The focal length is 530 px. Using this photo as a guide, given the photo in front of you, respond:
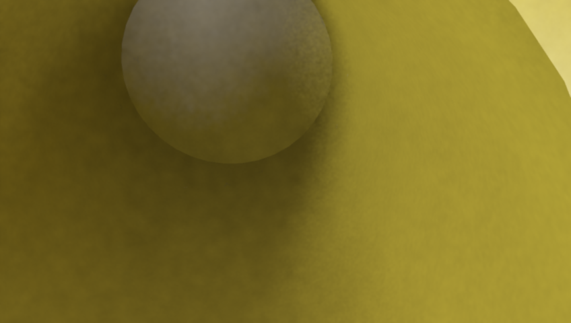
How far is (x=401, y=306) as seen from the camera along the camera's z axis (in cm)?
6.4

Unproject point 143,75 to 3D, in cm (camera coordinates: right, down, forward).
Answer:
(-2.8, -1.7, 10.7)

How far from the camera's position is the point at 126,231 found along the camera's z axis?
0.088 meters

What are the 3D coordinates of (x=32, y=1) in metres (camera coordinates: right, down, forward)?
(-0.030, -0.019, 0.062)

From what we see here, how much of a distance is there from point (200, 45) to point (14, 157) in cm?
4.4

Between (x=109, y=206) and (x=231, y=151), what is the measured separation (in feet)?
0.107

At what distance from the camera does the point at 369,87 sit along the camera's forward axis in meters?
0.084

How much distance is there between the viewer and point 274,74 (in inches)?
4.24

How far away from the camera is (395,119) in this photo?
7.4 centimetres

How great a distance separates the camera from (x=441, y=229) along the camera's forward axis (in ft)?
0.199

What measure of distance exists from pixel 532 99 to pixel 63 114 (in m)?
0.071

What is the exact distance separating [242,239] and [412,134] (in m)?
0.039

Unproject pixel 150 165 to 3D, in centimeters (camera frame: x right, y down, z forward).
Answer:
(-2.6, 0.1, 10.4)

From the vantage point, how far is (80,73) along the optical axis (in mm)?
89

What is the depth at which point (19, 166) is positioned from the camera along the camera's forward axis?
73 mm

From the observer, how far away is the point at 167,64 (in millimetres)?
106
